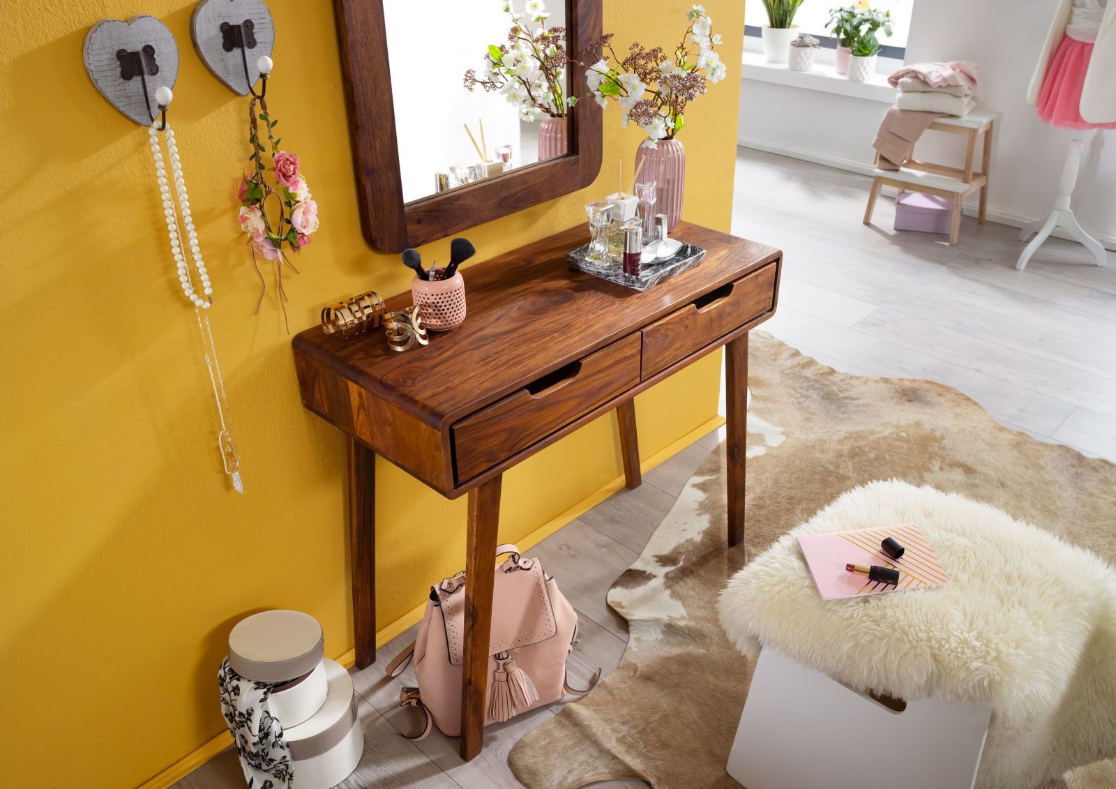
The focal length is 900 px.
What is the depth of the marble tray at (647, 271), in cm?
180.4
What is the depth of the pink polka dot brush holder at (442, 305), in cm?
156.8
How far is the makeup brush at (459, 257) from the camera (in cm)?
153.1
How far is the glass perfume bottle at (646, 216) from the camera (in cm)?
188.6
